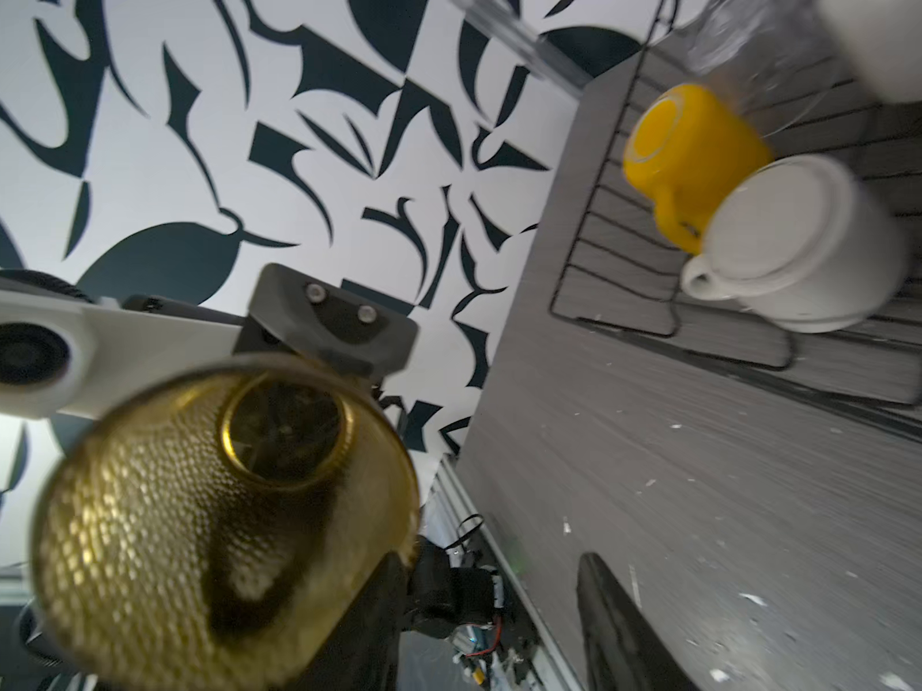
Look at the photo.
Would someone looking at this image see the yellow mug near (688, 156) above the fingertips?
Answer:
Yes.
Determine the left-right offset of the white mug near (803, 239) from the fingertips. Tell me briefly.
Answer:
Roughly 164 mm to the right.
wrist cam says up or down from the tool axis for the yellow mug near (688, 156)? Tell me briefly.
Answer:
Direction: up.
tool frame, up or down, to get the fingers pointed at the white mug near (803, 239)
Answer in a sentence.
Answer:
It's up in the gripper's frame.
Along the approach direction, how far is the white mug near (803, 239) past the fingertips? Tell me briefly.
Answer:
Approx. 150 mm.
